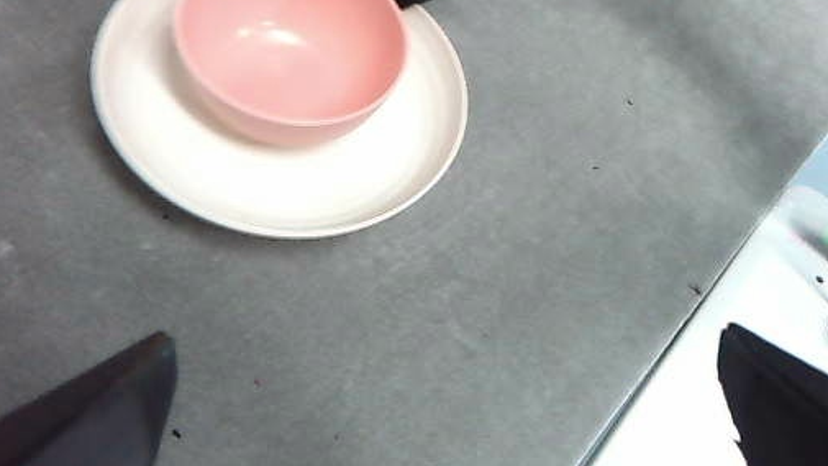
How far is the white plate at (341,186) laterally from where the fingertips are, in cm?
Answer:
6.6 cm to the left, approximately.
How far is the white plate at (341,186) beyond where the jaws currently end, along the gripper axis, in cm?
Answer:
About 31.2 cm, forward only.
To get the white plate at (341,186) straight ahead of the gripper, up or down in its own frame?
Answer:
Go down.
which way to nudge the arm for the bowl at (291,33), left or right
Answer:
Hmm, left.
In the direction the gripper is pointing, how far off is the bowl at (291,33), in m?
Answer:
I'd say 0.386 m.
